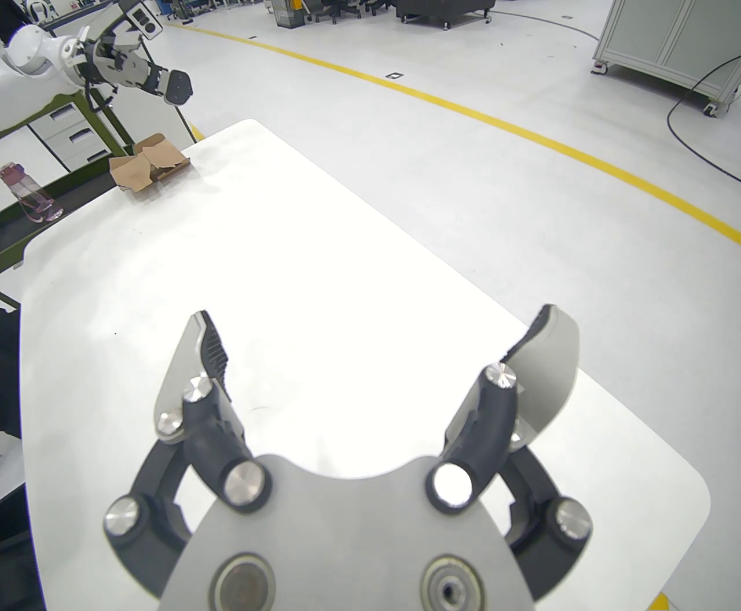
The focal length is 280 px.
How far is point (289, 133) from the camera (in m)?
1.605
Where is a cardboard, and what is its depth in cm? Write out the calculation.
Location: (155, 158)
Edge pixels: (114, 181), (175, 147)
Span in pixels = √((175 - 114)² + (181 - 147)²) = 70 px
Physical span ≈ 14.1 cm
Depth = focal length × physical span / span in pixels = 280 × 14.1 / 70 = 56.4 cm
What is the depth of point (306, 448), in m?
0.276
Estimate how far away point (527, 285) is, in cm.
104.2
